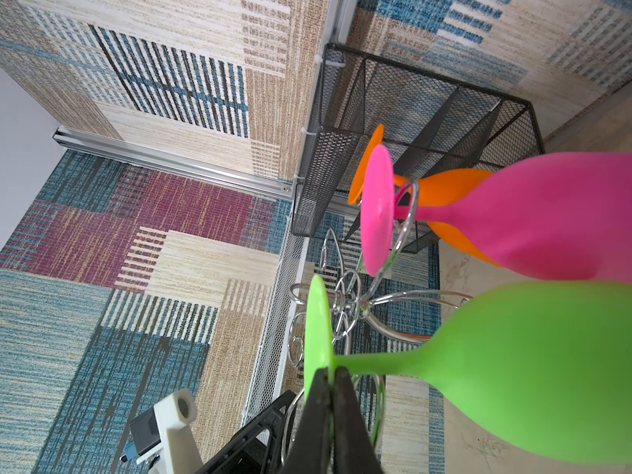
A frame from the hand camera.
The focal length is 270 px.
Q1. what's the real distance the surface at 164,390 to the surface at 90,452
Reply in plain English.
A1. It's about 13.0 centimeters.

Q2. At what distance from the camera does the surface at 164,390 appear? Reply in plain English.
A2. Roughly 53.6 centimeters from the viewpoint.

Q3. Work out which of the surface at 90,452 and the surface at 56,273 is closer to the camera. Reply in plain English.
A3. The surface at 90,452 is the nearer one.

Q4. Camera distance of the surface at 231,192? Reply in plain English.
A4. That's 70.0 centimeters.

